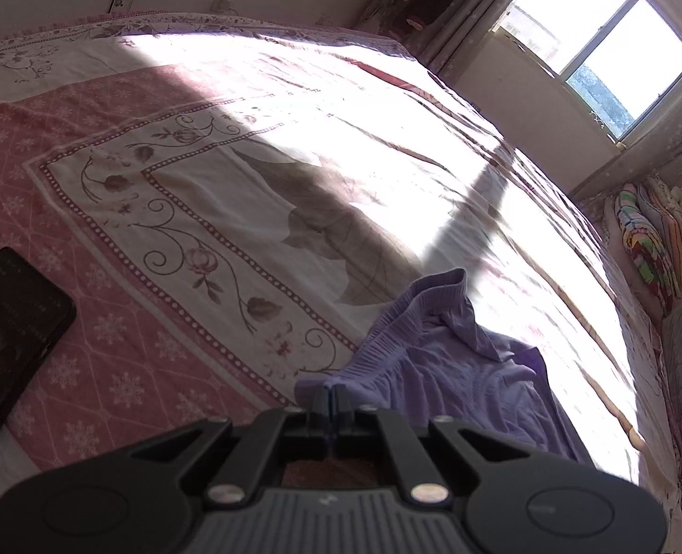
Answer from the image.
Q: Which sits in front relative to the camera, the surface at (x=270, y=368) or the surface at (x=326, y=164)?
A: the surface at (x=270, y=368)
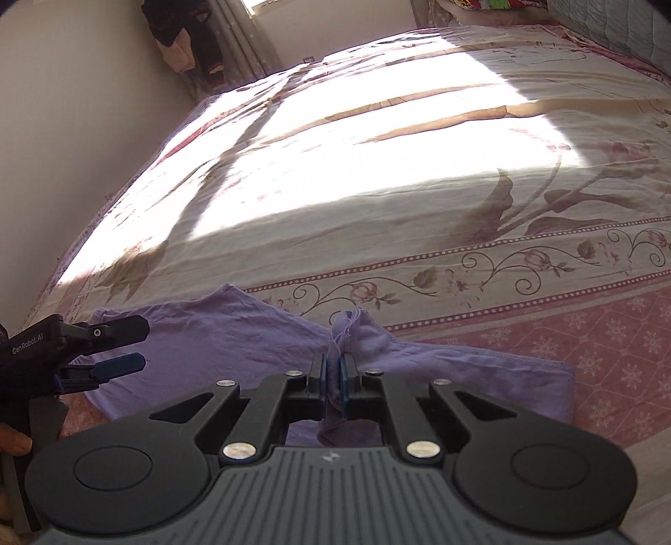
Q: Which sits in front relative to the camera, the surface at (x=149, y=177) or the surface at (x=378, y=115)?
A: the surface at (x=378, y=115)
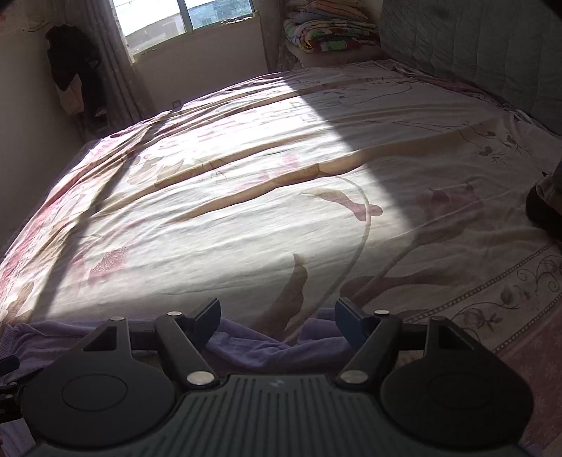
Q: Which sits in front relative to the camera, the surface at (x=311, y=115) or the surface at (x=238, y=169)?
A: the surface at (x=238, y=169)
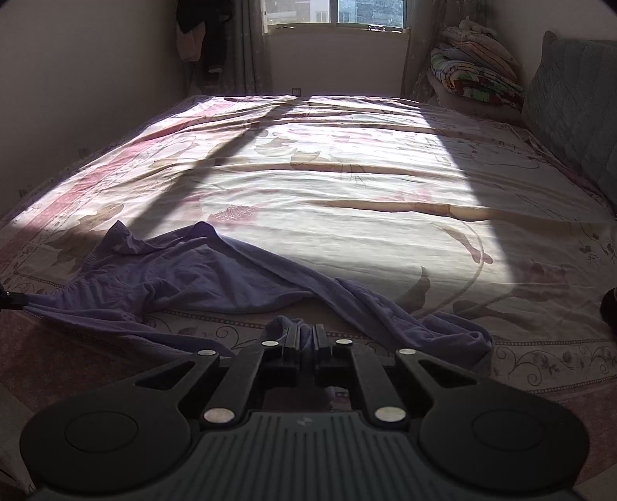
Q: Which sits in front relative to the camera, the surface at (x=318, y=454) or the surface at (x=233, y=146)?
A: the surface at (x=318, y=454)
